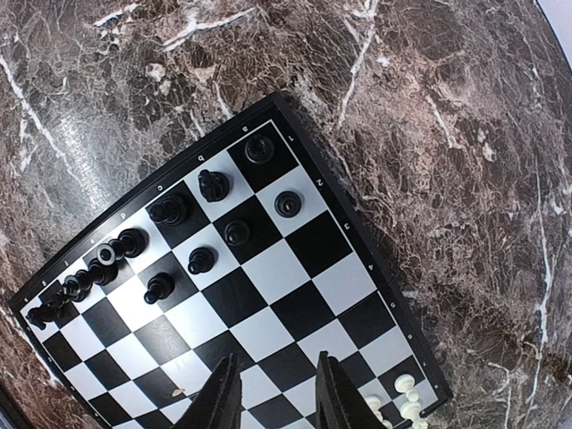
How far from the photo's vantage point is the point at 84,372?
192 millimetres

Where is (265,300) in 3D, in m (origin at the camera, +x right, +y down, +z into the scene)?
(-0.007, 0.054, 0.188)

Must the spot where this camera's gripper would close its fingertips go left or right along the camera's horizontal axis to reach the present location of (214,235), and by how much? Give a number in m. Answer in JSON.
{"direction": "left", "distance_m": 0.039}

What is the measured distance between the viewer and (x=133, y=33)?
184 mm

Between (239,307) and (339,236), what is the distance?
0.253 ft

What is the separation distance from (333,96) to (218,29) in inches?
3.73

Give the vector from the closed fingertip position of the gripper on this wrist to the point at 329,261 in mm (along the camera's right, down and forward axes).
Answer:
(32, -23, 94)

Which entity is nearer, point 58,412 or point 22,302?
point 22,302

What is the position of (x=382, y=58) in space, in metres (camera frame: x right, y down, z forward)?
(0.074, -0.112, 0.191)

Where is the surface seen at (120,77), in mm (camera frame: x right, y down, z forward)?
(-114, -100, 187)

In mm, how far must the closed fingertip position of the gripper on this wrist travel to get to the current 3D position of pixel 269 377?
118

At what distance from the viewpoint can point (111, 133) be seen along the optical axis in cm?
19.1

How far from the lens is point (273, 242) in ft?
0.607

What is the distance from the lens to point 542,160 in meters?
0.201

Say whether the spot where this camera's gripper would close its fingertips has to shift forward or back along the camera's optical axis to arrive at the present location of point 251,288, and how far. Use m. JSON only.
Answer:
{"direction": "forward", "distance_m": 0.094}

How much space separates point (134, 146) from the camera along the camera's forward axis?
193 mm

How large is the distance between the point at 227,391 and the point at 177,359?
141 mm

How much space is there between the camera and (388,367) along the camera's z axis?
0.197 metres

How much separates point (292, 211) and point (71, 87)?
19.4 centimetres

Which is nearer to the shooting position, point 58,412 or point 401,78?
point 401,78

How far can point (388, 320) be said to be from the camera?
193mm

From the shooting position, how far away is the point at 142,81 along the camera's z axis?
0.618ft

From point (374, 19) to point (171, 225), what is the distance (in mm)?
203

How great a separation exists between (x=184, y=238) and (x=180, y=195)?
0.026 m
